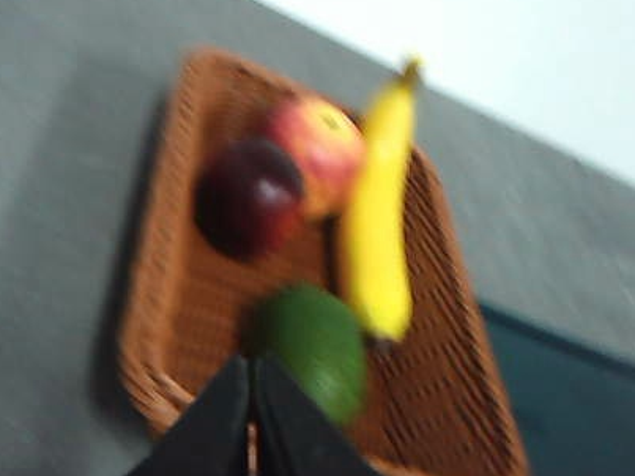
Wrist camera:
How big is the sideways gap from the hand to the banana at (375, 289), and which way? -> 67 mm to the right, more or less.
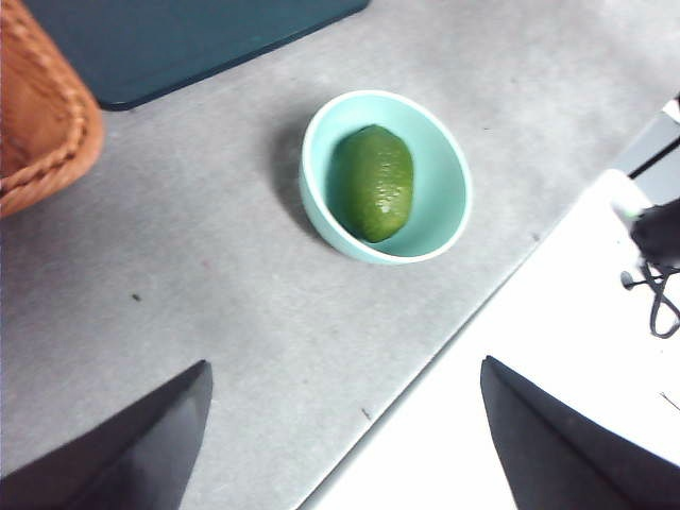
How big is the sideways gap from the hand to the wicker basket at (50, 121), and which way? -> 151 mm to the left, more or less.
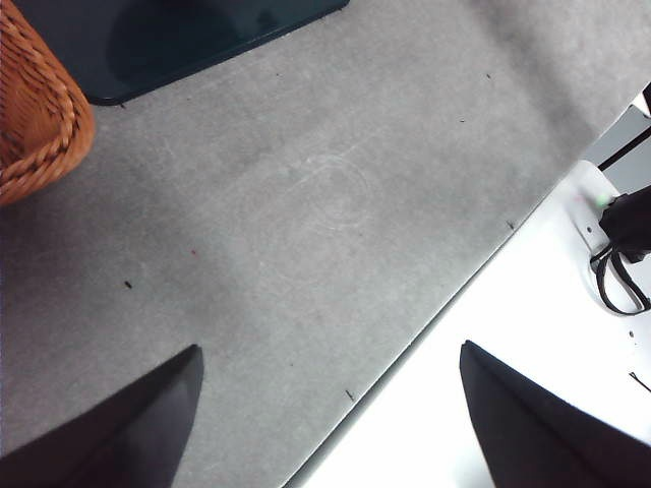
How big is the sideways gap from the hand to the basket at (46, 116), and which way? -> 150 mm to the left, more or less.
